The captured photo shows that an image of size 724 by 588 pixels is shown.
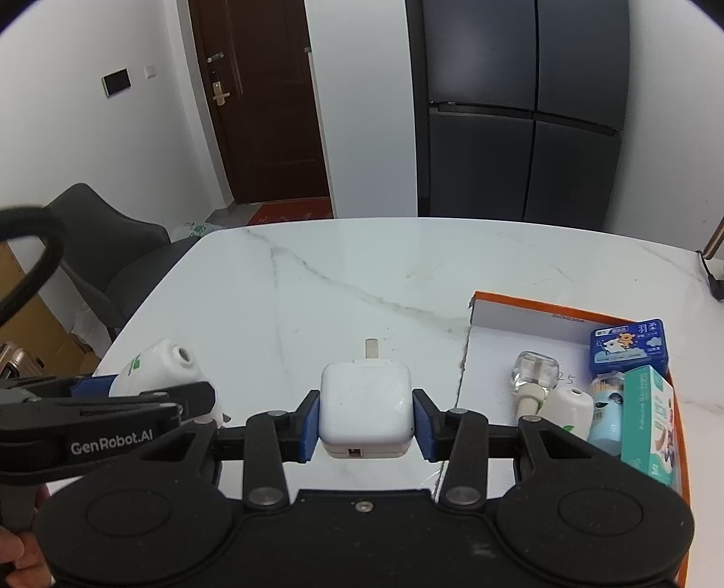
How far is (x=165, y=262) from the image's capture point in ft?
3.587

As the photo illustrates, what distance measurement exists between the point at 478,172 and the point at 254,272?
1.040 metres

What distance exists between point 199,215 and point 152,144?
673 millimetres

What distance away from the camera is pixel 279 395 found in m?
0.332

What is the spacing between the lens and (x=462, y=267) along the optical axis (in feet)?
1.501

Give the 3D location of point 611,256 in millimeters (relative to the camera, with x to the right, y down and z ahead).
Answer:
(417, -103, 453)

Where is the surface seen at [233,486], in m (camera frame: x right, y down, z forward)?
(-0.117, 0.152, 0.259)

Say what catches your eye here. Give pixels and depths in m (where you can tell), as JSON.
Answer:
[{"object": "clear bottle", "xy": [534, 375]}, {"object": "teal carton", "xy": [652, 420]}, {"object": "blue tissue pack", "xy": [629, 346], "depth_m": 0.259}, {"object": "orange-edged box", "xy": [497, 311], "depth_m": 0.347}, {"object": "white square charger", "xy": [365, 407], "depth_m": 0.123}]

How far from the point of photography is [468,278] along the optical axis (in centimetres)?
43.7

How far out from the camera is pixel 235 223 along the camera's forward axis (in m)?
2.164

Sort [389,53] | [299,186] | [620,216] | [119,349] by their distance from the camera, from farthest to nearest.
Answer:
[299,186], [620,216], [389,53], [119,349]

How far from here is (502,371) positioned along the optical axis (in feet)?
1.055

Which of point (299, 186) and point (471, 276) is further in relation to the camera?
point (299, 186)

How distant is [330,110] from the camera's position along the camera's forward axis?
3.480 ft

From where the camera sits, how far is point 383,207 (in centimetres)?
132.0

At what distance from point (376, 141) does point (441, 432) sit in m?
1.238

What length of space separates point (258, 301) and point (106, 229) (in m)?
1.075
